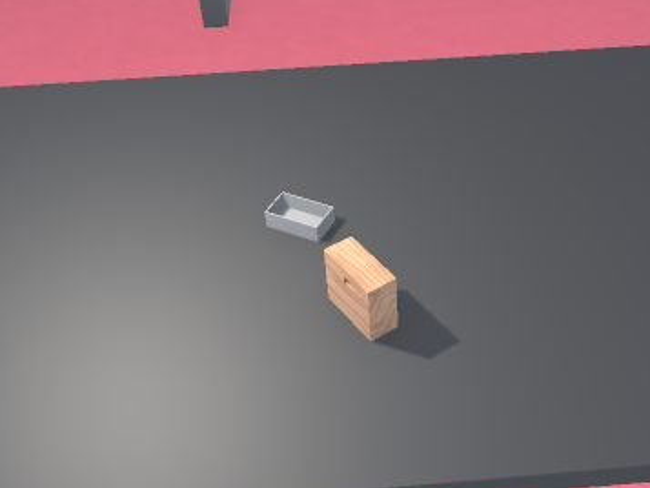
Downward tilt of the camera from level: 42°
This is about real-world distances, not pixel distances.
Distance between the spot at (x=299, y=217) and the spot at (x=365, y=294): 10 inches
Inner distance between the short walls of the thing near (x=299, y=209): 3 inches
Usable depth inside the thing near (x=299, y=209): 1 inch
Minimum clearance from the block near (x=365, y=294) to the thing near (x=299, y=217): 4 inches
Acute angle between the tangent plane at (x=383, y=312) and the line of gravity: 0°
